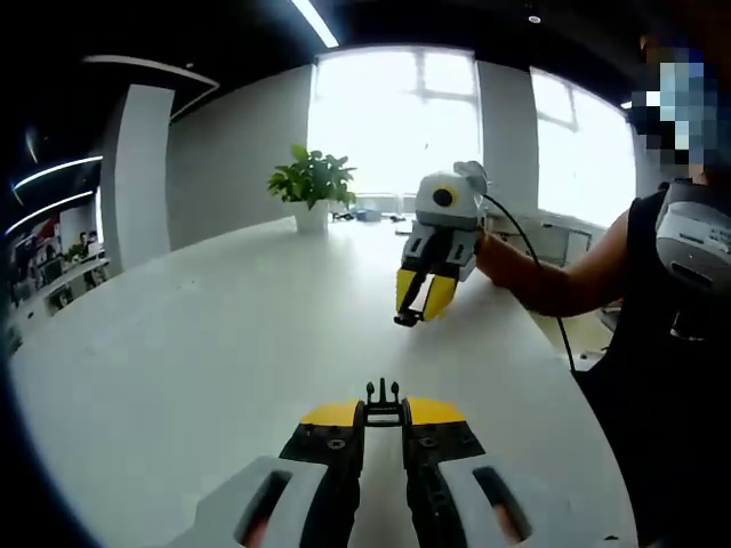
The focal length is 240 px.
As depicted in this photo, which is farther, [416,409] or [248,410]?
[248,410]

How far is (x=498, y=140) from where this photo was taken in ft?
5.95

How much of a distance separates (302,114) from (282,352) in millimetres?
2679

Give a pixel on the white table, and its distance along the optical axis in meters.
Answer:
(194, 343), 0.218 meters

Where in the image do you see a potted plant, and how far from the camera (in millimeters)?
(312,183), 827 millimeters

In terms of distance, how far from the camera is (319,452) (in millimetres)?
61

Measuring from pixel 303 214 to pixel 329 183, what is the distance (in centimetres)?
16.0

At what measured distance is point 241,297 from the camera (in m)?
0.34

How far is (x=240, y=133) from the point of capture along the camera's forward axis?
207.1 centimetres

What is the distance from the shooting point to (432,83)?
69.48 inches

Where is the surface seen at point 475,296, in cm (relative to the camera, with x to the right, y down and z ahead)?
(15.0, 1.5, 34.2)

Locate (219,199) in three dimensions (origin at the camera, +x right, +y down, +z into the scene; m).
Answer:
(-1.871, -1.042, 2.321)

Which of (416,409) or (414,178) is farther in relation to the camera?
(414,178)

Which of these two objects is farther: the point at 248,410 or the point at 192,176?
the point at 192,176

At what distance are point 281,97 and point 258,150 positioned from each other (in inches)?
26.77

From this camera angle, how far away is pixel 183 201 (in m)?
2.29

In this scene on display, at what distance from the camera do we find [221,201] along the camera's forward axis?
7.643 ft

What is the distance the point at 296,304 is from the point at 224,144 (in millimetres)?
3017

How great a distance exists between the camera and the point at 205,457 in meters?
0.10
